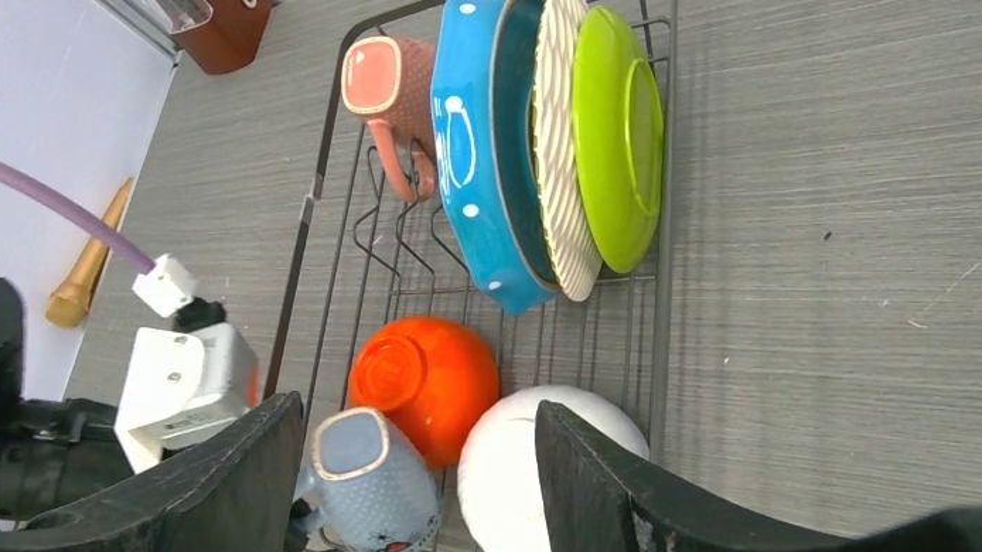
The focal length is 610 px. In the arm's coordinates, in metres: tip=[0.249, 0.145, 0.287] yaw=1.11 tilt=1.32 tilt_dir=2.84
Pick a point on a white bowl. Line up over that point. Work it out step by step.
White bowl: at (505, 481)
Spot straight below the gripper: (658, 520)
Error right in the picture ≈ -0.059 m
Error up in the picture ≈ 0.014 m
Picture right, in the arm's axes = (cos(yaw), sin(yaw)) = (cos(1.11), sin(1.11)) = (0.445, 0.896)
Picture up, in the arm's axes = (-sin(yaw), cos(yaw)) = (-0.896, 0.445)
Move = error right × picture right + error up × picture up = -0.059 × (0.445, 0.896) + 0.014 × (-0.896, 0.445) = (-0.039, -0.047) m
Target = tip + move = (0.249, 0.145) + (-0.039, -0.047) = (0.210, 0.098) m
Length of the move = √((-0.039)² + (-0.047)²) = 0.061 m
Lined up already (within 0.02 m)? 0.061 ≥ 0.02, so no
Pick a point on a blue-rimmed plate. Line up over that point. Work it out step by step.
Blue-rimmed plate: at (481, 157)
Spot straight below the gripper: (658, 520)
Error right in the picture ≈ -0.023 m
Error up in the picture ≈ 0.150 m
Picture right, in the arm's axes = (cos(yaw), sin(yaw)) = (cos(1.11), sin(1.11)) = (0.445, 0.896)
Picture up, in the arm's axes = (-sin(yaw), cos(yaw)) = (-0.896, 0.445)
Move = error right × picture right + error up × picture up = -0.023 × (0.445, 0.896) + 0.150 × (-0.896, 0.445) = (-0.145, 0.046) m
Target = tip + move = (0.249, 0.145) + (-0.145, 0.046) = (0.104, 0.191) m
Length of the move = √((-0.145)² + 0.046²) = 0.152 m
Lined up already (within 0.02 m)? 0.152 ≥ 0.02, so no
